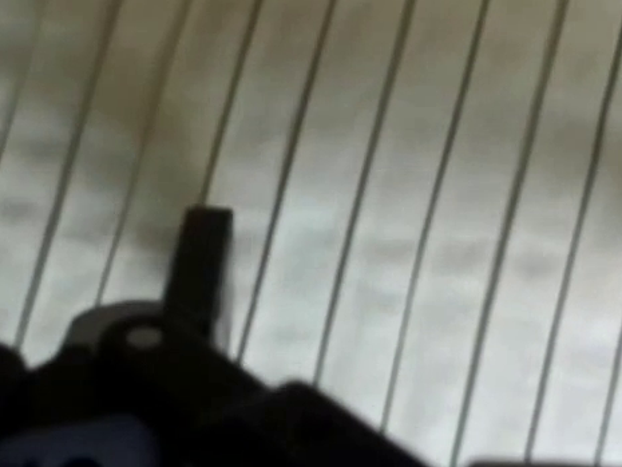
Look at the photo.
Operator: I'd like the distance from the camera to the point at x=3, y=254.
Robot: 0.177 m.
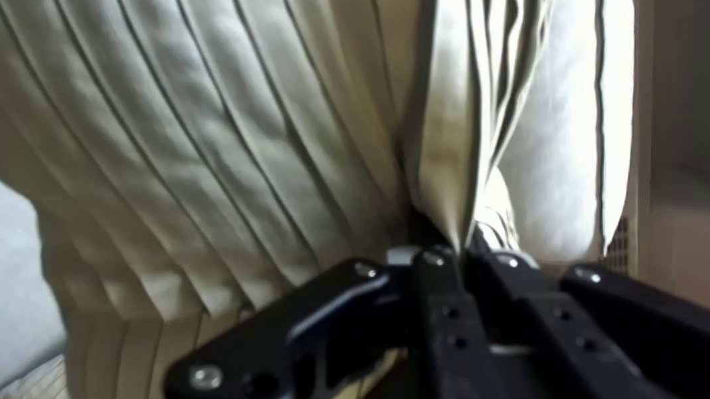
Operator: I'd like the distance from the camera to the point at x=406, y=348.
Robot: 0.127 m.
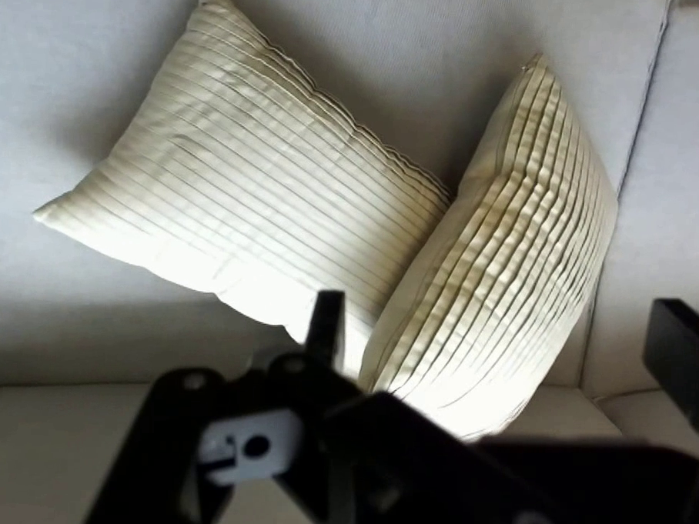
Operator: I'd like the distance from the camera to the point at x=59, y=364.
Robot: 0.684 m.
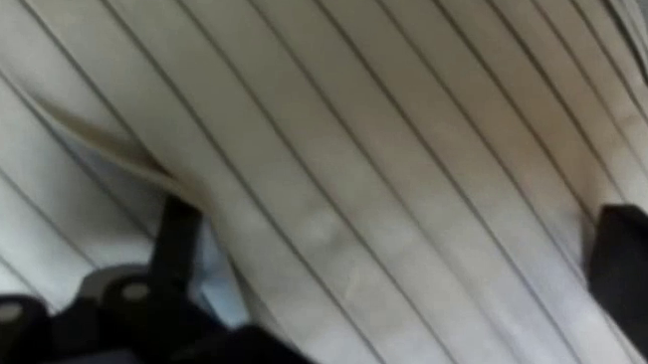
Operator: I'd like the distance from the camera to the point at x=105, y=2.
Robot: 0.152 m.
